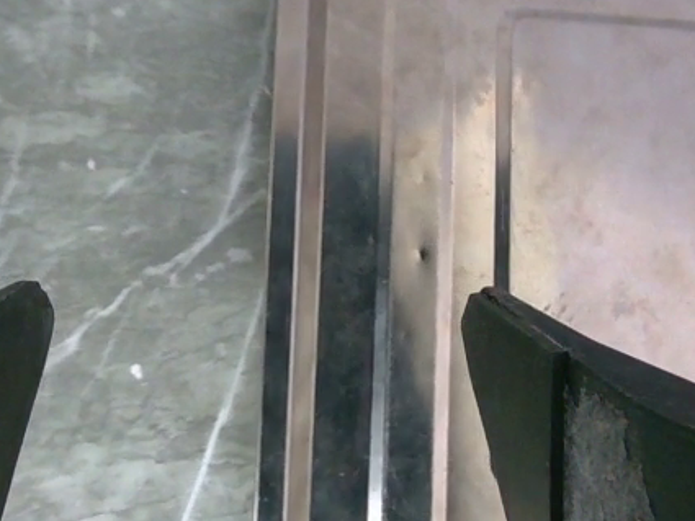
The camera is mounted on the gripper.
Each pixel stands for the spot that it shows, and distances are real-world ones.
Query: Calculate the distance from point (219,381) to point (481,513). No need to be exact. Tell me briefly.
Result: About 10 centimetres apart.
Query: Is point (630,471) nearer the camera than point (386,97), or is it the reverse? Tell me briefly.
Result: Point (630,471) is closest.
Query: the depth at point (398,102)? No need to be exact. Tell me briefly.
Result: Around 26 centimetres.
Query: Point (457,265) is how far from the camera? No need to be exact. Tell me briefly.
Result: Maybe 27 centimetres.
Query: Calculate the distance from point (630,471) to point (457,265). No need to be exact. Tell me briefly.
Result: It comes to 18 centimetres.
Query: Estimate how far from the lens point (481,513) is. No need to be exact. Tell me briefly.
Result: About 26 centimetres from the camera.
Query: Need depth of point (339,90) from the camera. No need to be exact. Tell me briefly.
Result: Close to 26 centimetres.
